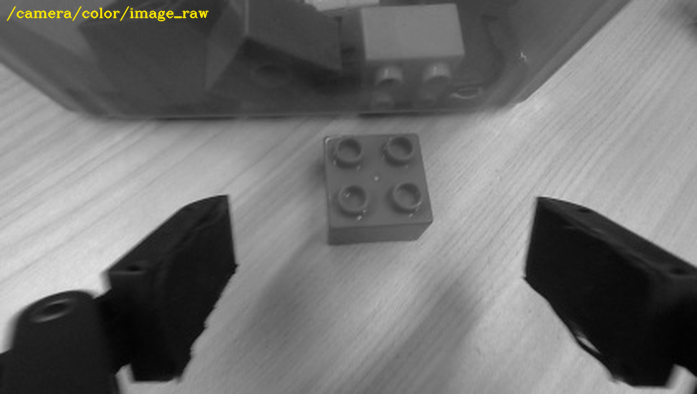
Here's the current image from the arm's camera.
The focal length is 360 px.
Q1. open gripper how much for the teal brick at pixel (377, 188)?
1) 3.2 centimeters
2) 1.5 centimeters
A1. 1)

